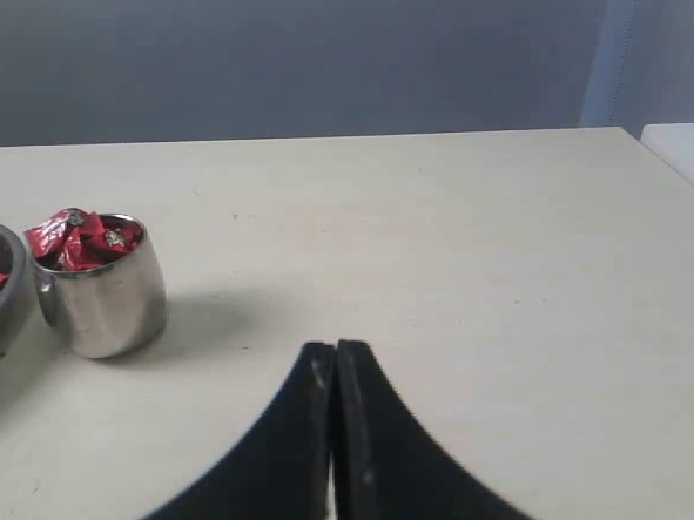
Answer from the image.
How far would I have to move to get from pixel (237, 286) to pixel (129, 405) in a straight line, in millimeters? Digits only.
121

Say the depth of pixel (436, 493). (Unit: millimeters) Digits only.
68

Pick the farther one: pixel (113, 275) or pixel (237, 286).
pixel (237, 286)

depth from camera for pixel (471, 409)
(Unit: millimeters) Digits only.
347

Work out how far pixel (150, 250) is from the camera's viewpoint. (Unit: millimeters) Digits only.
367

